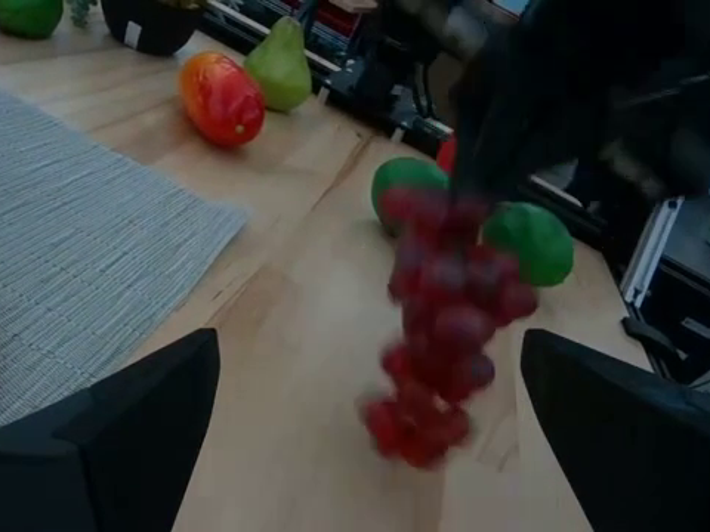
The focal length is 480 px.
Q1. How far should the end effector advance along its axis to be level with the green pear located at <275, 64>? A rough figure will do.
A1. 43 cm.

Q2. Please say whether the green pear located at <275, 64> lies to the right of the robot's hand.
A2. No.

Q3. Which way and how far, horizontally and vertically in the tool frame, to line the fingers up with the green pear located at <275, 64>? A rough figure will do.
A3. Left by 7 cm, then up by 9 cm.

